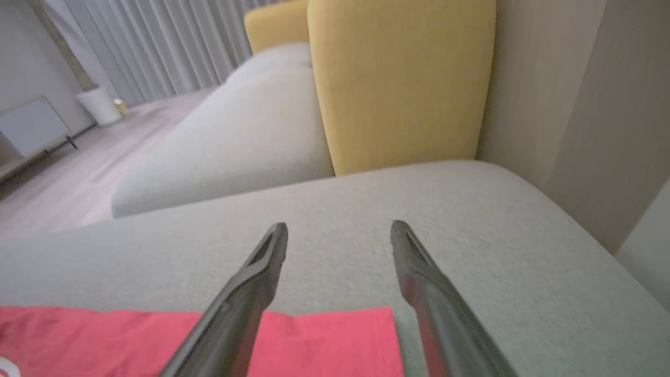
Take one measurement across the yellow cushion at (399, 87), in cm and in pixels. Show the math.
Physical size ≈ 30.5 cm
Edge pixels: (317, 87), (487, 87)
Size in the image = 487 − 317 = 170 px
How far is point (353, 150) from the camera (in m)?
0.518
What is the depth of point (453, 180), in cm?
38.1
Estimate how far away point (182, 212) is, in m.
0.433
